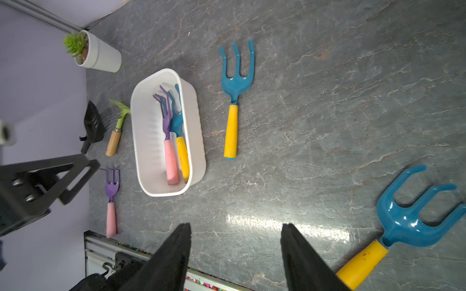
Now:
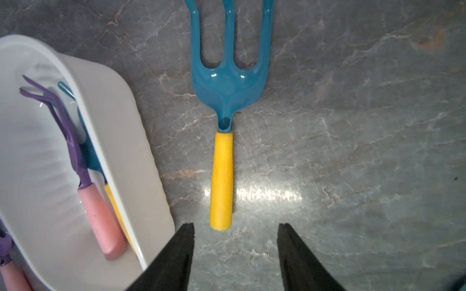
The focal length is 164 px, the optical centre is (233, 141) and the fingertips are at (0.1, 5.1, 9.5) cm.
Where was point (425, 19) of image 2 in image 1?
[318, 47]
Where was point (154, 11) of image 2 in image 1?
[209, 59]
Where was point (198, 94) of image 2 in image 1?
[224, 90]
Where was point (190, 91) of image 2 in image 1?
[220, 90]
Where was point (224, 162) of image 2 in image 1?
[232, 119]
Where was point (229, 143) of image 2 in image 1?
[235, 109]
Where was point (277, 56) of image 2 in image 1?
[258, 70]
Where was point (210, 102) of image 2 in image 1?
[229, 93]
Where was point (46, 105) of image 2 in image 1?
[159, 102]
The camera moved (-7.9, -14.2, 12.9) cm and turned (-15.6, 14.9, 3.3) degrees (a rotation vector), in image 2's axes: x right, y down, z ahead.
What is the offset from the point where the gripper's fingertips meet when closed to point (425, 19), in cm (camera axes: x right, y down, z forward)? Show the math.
In image 1: (318, 47)
Lens distortion: small
Corrected for the turn = (318, 47) rotated by (15.6, -14.9, -3.3) degrees = (274, -15)
Shift in x = 274 - 425 = -151 px
Pixels from centre = 274 - 233 = 41 px
Depth = (focal length × move right - pixels from centre × move ahead) / shift = (164 × (-7.9) - 41 × 12.9) / (-151) = (-1295.6 - 528.9) / (-151) = -1824.5 / (-151) = 12.1 cm
Right of the camera ≈ 14.3 cm
Down from the camera ≈ -8.5 cm
From the fingertips = (right, down, depth) - fingertips = (14.3, -8.5, 12.1) - (0.1, 5.1, 9.5) = (14.2, -13.6, 2.6) cm
Between the fingers? no
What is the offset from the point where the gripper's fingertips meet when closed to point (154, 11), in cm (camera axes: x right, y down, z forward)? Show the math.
In image 1: (209, 59)
Lens distortion: small, but non-square pixels can throw off triangulation
Depth by eye ≈ 15.3 cm
Right of the camera ≈ -7.5 cm
Down from the camera ≈ -11.4 cm
From the fingertips = (right, down, depth) - fingertips = (-7.5, -11.4, 15.3) - (0.1, 5.1, 9.5) = (-7.6, -16.5, 5.8) cm
Between the fingers? no
